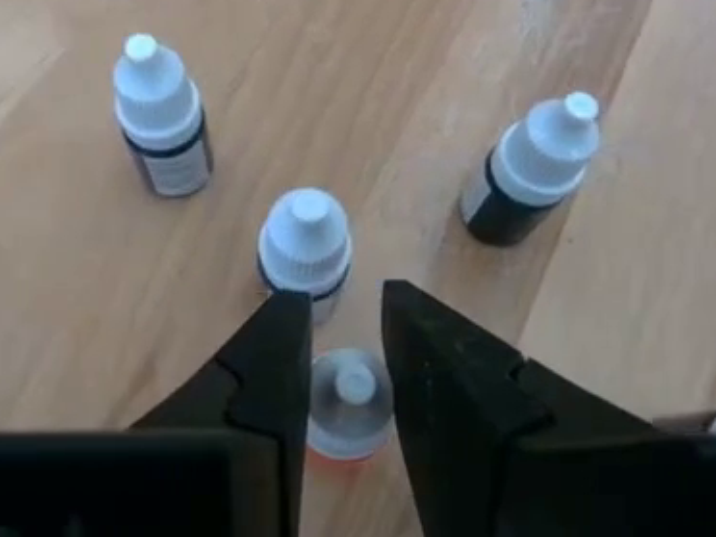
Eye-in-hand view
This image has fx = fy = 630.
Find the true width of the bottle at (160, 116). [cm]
1.7cm.
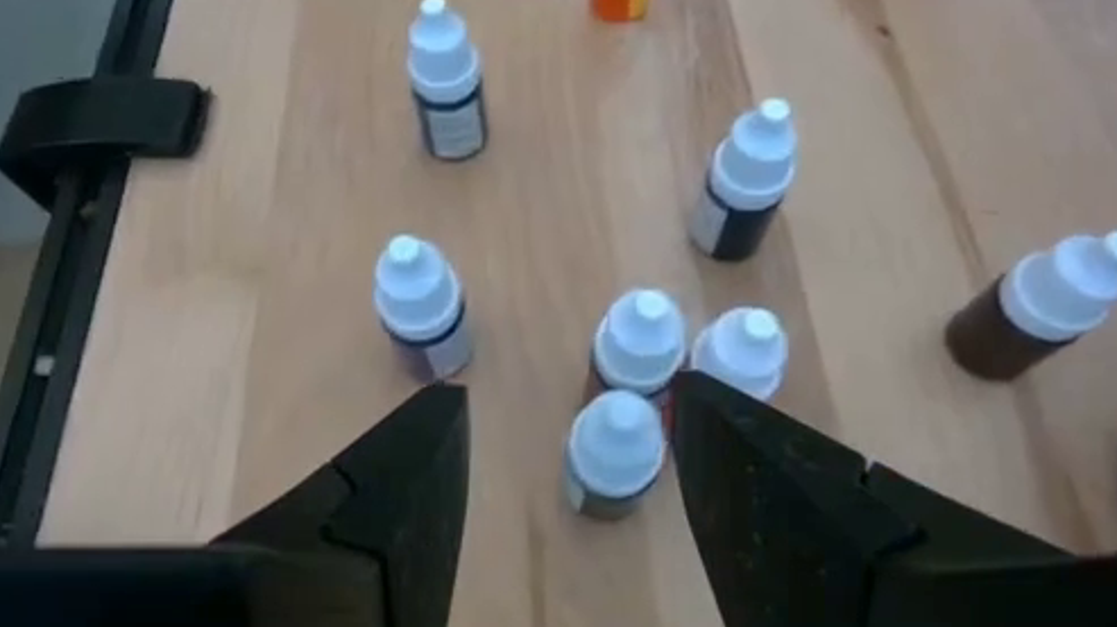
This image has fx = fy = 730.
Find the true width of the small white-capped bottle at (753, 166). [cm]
1.7cm.
